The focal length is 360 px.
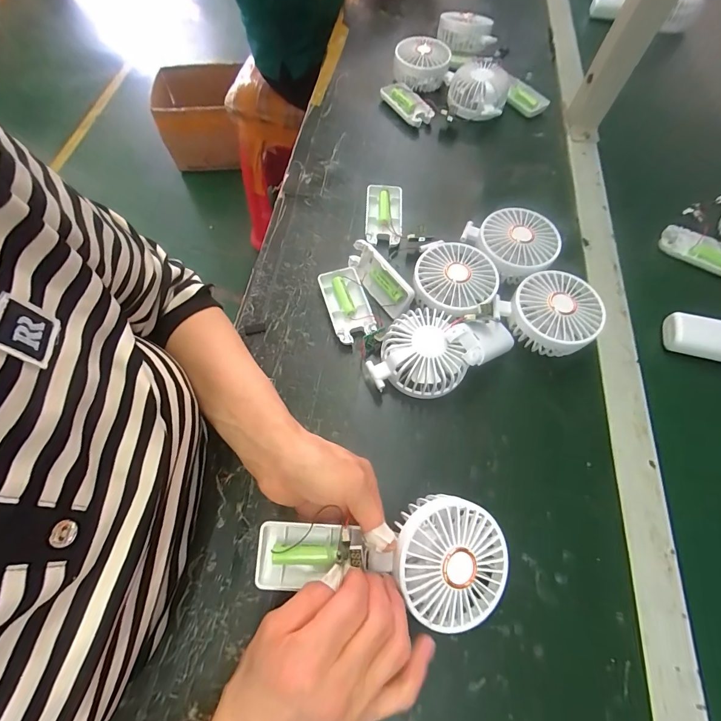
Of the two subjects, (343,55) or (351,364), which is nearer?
(351,364)

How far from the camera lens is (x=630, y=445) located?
0.35 metres

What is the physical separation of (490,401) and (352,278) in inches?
7.81

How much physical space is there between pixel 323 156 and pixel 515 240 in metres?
0.30

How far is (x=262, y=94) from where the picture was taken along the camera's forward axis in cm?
92.0

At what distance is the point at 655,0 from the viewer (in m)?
0.41

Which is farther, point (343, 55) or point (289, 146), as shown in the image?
point (289, 146)

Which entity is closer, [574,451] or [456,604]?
[456,604]

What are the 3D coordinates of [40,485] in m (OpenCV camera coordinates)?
(-0.148, 0.057, 0.166)

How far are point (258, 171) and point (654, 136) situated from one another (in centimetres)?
103.2

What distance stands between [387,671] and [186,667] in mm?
171

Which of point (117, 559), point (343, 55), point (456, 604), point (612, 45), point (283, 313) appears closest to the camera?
point (117, 559)

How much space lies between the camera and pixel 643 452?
1.137 feet

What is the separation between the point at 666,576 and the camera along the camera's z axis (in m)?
0.30

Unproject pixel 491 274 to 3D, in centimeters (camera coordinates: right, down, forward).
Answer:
(13.9, -9.2, 38.1)

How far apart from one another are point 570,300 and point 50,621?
442 millimetres

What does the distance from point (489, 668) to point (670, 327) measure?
388 mm

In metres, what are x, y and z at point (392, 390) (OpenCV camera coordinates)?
(0.033, 0.030, 0.369)

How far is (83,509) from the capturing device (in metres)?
0.18

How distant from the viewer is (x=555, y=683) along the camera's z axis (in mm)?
278

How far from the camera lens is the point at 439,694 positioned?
0.27 m

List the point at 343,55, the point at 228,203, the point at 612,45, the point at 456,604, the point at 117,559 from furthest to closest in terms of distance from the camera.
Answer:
the point at 228,203, the point at 343,55, the point at 612,45, the point at 456,604, the point at 117,559

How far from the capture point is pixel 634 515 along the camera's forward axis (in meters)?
0.33
